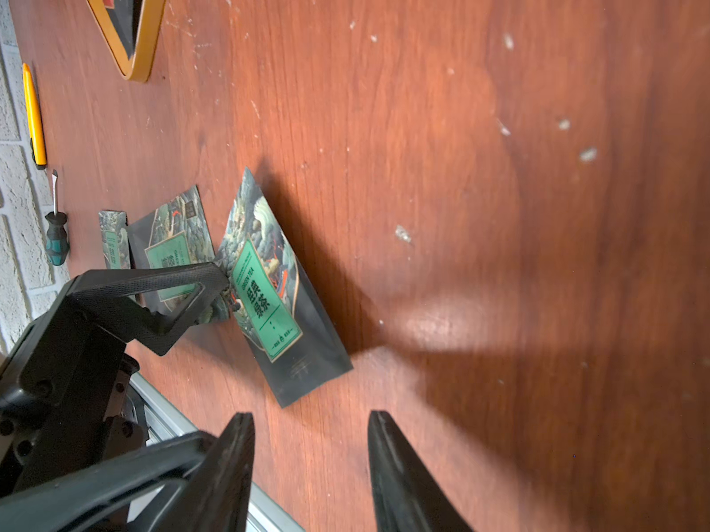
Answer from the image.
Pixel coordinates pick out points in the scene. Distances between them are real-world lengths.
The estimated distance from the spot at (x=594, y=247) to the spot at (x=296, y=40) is 11.0 centimetres.
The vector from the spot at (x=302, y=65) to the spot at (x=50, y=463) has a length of 18.6 centimetres.
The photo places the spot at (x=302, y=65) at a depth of 10.8 centimetres.
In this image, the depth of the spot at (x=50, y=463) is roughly 11.2 centimetres.
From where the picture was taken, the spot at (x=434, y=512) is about 6.3 centimetres away.
